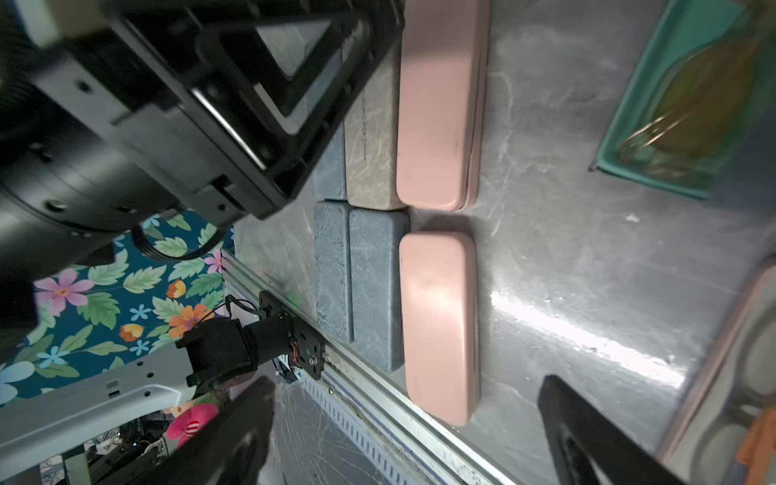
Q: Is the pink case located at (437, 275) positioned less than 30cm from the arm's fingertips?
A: yes
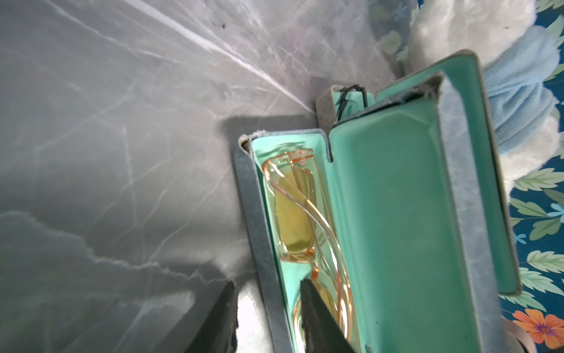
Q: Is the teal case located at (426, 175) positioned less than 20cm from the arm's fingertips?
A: yes
